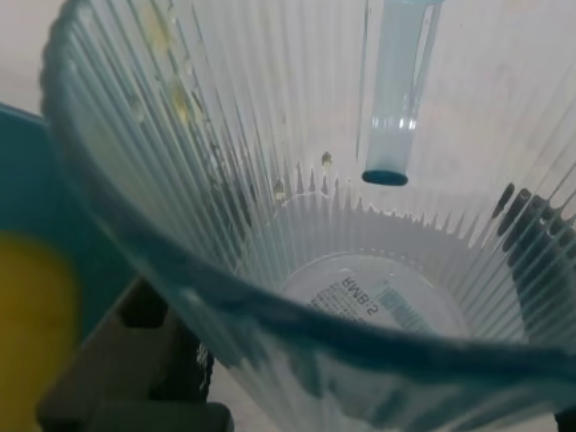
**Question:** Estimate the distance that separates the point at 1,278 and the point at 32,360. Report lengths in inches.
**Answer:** Best guess: 1.9 in.

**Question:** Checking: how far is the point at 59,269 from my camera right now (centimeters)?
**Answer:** I'd say 26.4 cm.

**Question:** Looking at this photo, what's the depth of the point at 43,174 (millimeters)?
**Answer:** The depth is 242 mm.

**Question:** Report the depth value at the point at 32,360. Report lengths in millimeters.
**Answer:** Maybe 238 mm.

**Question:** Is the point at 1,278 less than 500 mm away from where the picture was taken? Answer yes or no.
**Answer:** yes

